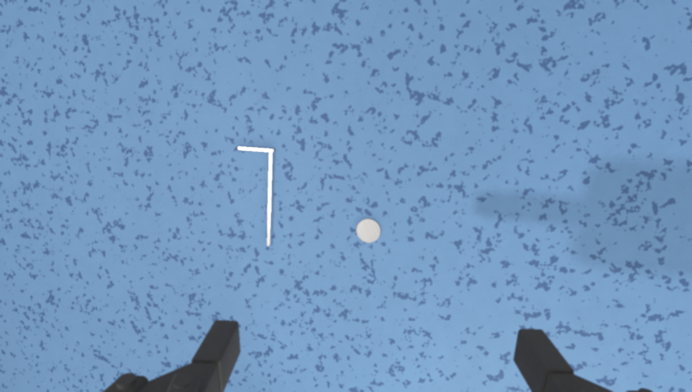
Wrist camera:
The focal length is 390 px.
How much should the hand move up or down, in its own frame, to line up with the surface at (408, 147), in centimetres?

Up 3.6 centimetres.

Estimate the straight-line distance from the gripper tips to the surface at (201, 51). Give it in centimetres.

29.1 centimetres.

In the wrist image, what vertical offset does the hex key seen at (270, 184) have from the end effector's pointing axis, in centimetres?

Up 0.2 centimetres.

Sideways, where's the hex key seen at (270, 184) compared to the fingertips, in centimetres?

Left 7.9 centimetres.

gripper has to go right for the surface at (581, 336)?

Yes.

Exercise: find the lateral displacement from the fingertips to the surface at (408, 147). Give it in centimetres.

Right 3.5 centimetres.

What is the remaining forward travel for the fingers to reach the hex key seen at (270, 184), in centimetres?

20.5 centimetres.

